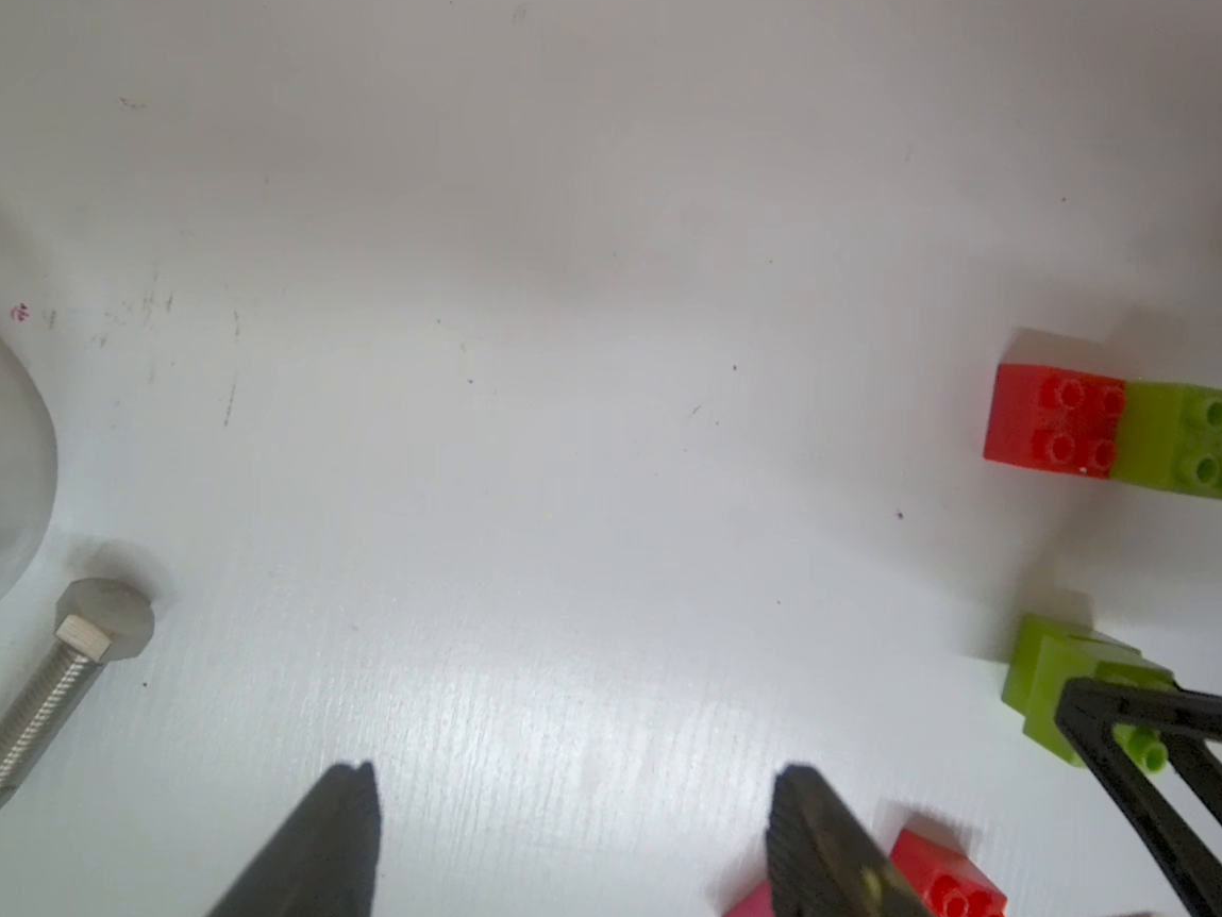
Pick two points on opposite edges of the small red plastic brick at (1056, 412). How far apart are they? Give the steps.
Actual size ~ 3.1 cm
Edges: (1047, 470), (1063, 371)
Apparent size = sqrt((1063 - 1047)**2 + (470 - 371)**2) = 100 px
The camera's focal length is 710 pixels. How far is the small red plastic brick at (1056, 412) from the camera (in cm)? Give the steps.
Depth = focal length * actual size / apparent size = 710 * 3.1 / 100 = 22.0 cm
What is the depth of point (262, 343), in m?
0.206
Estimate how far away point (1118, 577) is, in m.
0.263
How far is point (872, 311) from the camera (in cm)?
23.9
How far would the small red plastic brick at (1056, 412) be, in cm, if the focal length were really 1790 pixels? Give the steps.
Depth = focal length * actual size / apparent size = 1790 * 3.1 / 100 = 55.5 cm
